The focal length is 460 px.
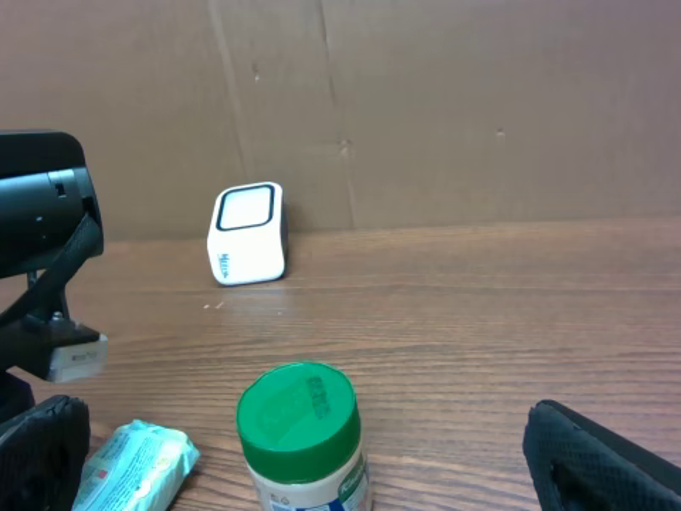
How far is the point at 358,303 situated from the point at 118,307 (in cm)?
30.0

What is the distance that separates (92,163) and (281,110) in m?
0.350

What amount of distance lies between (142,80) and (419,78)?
0.386 meters

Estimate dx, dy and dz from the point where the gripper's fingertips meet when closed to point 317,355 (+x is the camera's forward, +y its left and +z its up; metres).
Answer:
(0.317, 0.015, -0.055)

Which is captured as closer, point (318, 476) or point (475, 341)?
point (318, 476)

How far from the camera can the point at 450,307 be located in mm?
451

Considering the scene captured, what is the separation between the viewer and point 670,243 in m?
0.498

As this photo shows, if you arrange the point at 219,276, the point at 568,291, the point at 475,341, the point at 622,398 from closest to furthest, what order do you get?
the point at 622,398 → the point at 475,341 → the point at 568,291 → the point at 219,276

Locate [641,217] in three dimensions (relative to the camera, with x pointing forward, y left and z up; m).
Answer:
(0.556, -0.349, 0.044)

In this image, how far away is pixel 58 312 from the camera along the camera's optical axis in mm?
277

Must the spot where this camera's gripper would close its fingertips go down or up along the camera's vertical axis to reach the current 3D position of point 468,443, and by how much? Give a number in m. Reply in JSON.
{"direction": "down", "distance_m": 0.089}

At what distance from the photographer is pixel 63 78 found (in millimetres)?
665

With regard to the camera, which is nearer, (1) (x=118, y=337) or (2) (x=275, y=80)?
(1) (x=118, y=337)

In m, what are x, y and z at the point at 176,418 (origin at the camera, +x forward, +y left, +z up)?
(0.363, 0.132, -0.131)

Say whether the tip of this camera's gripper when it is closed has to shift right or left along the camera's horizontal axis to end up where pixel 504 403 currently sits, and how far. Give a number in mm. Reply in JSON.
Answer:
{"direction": "right", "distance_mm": 123}

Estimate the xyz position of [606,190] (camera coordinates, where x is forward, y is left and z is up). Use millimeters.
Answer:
(554, -308, 75)

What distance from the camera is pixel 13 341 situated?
23.8cm

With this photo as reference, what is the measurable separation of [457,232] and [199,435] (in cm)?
39.5

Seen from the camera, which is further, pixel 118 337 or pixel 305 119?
pixel 305 119

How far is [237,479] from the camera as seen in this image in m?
0.304

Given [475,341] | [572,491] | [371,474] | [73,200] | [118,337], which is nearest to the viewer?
[572,491]

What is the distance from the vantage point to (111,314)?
20.93 inches

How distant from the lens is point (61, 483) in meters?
0.083

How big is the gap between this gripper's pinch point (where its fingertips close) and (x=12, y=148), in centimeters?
19.2

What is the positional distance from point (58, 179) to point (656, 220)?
598 mm

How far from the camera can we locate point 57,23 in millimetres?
625

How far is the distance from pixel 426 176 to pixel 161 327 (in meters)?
0.370
